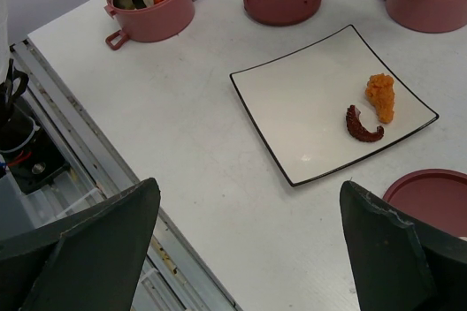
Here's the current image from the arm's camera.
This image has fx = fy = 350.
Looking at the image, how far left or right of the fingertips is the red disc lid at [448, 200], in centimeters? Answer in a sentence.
The left-right offset of the red disc lid at [448, 200] with respect to the end effector is 22 centimeters to the right.
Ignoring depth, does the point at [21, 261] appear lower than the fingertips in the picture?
Yes.
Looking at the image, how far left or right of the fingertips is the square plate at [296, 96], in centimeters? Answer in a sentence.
The left-right offset of the square plate at [296, 96] with respect to the end effector is 5 centimeters to the right.
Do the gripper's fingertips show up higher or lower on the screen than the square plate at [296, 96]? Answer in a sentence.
The gripper's fingertips are lower in the image.
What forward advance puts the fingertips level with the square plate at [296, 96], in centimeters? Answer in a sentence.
Projected onto the approach axis, the distance from the fingertips to the square plate at [296, 96] comes to 30 centimeters.
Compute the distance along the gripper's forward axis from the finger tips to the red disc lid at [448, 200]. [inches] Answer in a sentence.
The fingertips would draw level with the red disc lid at [448, 200] after a forward move of 5 inches.
